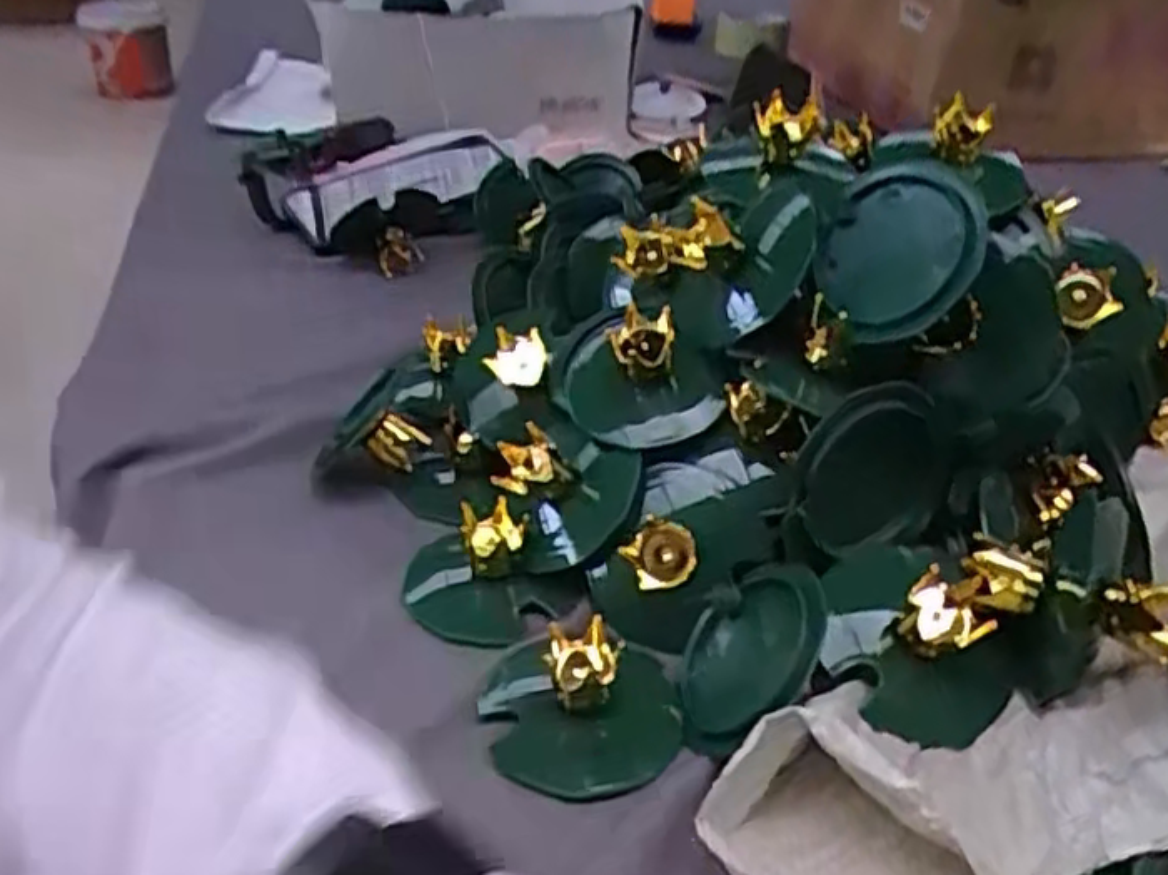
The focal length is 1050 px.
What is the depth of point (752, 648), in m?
0.385
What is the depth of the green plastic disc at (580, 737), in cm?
40.0
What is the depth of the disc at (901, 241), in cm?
41.5
